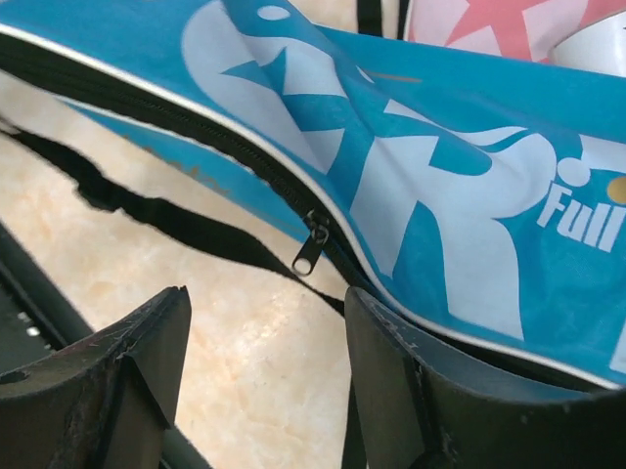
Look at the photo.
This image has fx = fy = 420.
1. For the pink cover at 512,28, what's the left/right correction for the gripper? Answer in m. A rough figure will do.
Right 0.15 m.
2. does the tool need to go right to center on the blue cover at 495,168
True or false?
True.
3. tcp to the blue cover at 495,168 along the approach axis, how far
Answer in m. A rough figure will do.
0.06 m.
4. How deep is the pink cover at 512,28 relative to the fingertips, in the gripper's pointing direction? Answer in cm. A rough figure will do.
19 cm.
